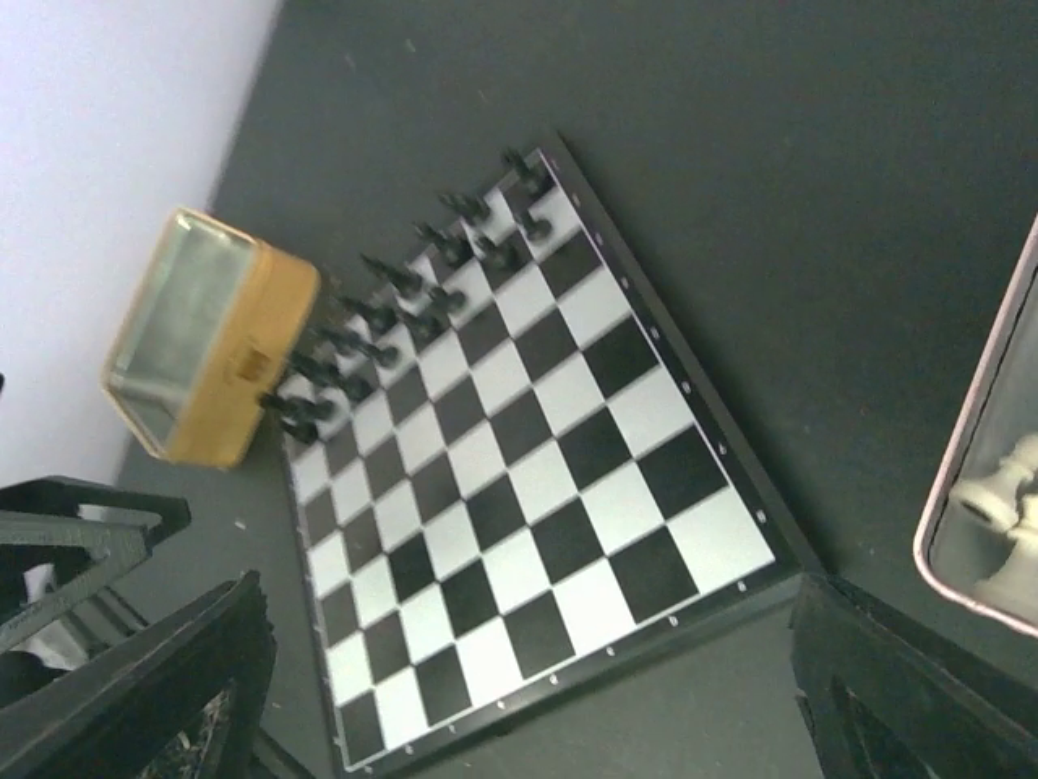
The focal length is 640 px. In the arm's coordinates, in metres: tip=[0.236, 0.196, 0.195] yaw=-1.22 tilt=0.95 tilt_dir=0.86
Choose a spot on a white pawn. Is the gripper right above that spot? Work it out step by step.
White pawn: at (990, 495)
Spot straight below the gripper: (806, 612)
Error right in the image ≈ 0.065 m
Error up in the image ≈ 0.035 m
Image right, in the arm's axes = (cos(yaw), sin(yaw)) = (cos(-1.22), sin(-1.22)) = (0.344, -0.939)
Image up, in the arm's axes = (-sin(yaw), cos(yaw)) = (0.939, 0.344)
Move = error right · image right + error up · image up = 0.065 · (0.344, -0.939) + 0.035 · (0.939, 0.344) = (0.055, -0.049) m
Goal = tip + move = (0.236, 0.196) + (0.055, -0.049) = (0.291, 0.147) m
Length of the move = √(0.055² + (-0.049)²) = 0.074 m
Lined up (within 0.02 m)? 0.074 ≥ 0.02, so no
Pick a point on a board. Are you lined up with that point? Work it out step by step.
Board: at (542, 510)
Spot straight below the gripper: (806, 612)
Error right in the image ≈ -0.110 m
Error up in the image ≈ 0.047 m
Image right, in the arm's axes = (cos(yaw), sin(yaw)) = (cos(-1.22), sin(-1.22)) = (0.344, -0.939)
Image up, in the arm's axes = (-sin(yaw), cos(yaw)) = (0.939, 0.344)
Move = error right · image right + error up · image up = -0.110 · (0.344, -0.939) + 0.047 · (0.939, 0.344) = (0.006, 0.119) m
Goal = tip + move = (0.236, 0.196) + (0.006, 0.119) = (0.242, 0.315) m
Length of the move = √(0.006² + 0.119²) = 0.119 m
Lined up (within 0.02 m)? 0.119 ≥ 0.02, so no
